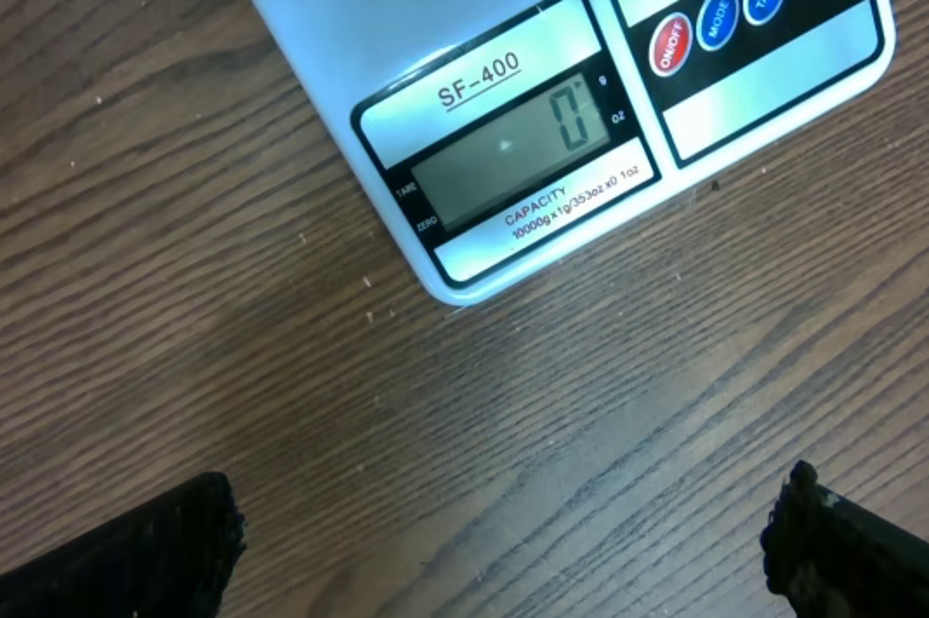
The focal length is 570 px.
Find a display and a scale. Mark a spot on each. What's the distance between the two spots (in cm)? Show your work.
Display: pixel (504, 158), depth ≈ 15.1 cm
Scale: pixel (532, 111), depth ≈ 14.8 cm
Difference in the image plane ≈ 1.4 cm
Depth difference = 15.1 - 14.8 = 0.3 cm
Straight-line distance = √(difference in the image plane² + depth difference²) = √(1.4² + 0.3²) = 1.4 cm
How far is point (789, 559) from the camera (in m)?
0.095
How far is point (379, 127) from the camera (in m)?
0.144
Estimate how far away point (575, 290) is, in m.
0.180
